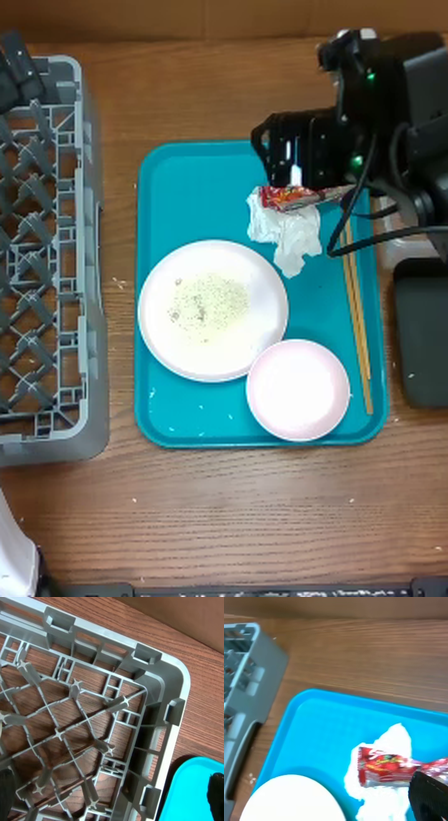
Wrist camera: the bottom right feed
Prompt: How far off is the napkin @ 388,741 from the hand's fingertips?
A. 22 cm
B. 10 cm
C. 15 cm
Response: A

Prompt: Which way is the red wrapper @ 407,766 from the gripper, left or right?
A. right
B. left
Response: A

Prompt: Along the gripper's forward direction, how far do the fingertips have left to the red wrapper @ 407,766?
A. 14 cm
B. 3 cm
C. 7 cm
D. 2 cm
Response: A

